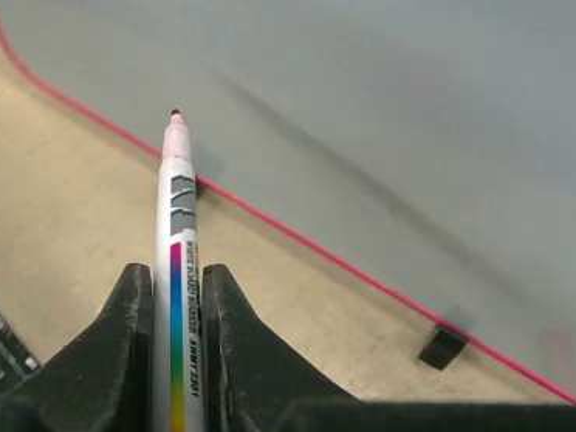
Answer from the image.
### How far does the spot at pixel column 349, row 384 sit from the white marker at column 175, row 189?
8.2 inches

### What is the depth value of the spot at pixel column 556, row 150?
7.6 inches

